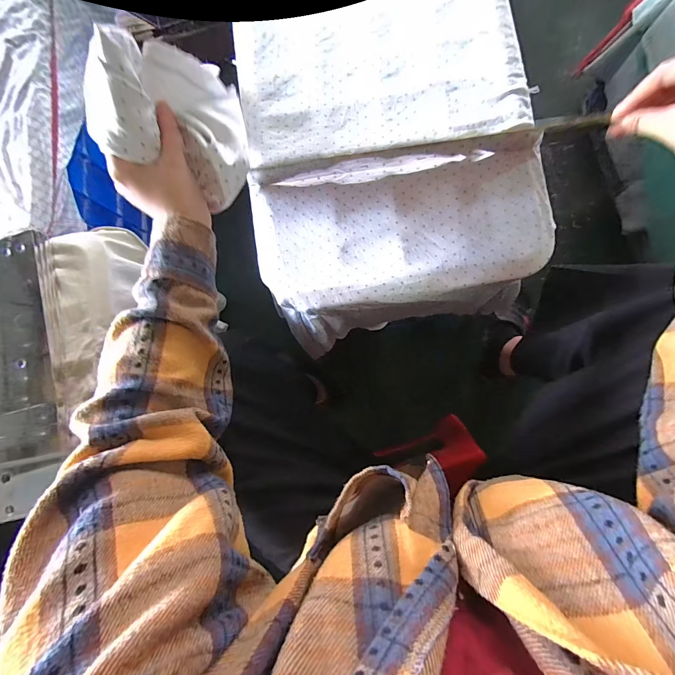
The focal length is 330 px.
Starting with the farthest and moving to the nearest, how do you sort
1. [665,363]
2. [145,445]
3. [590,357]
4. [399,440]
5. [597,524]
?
[399,440], [590,357], [665,363], [145,445], [597,524]

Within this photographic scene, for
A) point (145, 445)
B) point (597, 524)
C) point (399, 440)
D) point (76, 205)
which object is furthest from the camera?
point (399, 440)

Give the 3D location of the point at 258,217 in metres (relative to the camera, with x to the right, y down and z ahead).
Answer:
(-0.122, -0.186, 0.510)

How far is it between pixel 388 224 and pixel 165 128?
296 mm

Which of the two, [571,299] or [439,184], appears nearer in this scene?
[439,184]

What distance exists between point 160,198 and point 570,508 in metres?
0.47

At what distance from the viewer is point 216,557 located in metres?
0.21

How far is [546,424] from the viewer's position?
46.3 cm

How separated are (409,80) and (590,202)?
2.095ft

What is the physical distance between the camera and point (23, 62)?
0.58 meters

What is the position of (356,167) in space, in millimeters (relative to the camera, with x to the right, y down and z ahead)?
(29, -257, 500)

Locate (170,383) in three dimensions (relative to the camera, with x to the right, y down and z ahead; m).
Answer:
(-0.159, 0.044, 0.314)

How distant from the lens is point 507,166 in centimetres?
47.5

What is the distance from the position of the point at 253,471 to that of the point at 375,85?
0.59m

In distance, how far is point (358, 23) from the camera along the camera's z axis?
1.703 ft

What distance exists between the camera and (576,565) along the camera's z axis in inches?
8.60

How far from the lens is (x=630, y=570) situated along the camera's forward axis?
20.1cm

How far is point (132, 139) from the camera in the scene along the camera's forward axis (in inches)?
12.23

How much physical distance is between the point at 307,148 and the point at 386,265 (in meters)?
0.23

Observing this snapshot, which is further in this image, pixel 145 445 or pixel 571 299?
pixel 571 299

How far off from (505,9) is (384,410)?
0.79 metres

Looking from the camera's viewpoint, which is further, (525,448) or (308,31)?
(308,31)

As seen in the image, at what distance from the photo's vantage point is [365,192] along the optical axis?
1.630 ft
